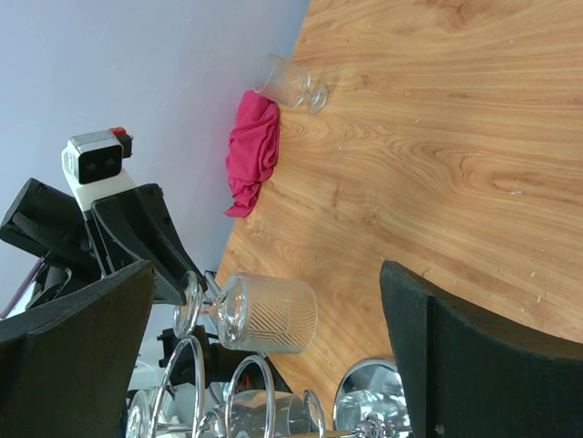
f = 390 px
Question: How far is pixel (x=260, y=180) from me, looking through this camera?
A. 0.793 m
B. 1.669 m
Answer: A

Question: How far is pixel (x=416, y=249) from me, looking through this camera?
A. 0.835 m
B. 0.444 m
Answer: B

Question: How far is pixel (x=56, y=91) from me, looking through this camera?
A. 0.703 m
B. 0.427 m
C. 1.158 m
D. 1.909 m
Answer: A

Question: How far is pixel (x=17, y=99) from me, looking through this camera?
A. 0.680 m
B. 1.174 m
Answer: A

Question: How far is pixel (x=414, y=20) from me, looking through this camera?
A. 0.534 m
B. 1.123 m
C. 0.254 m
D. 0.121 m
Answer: A

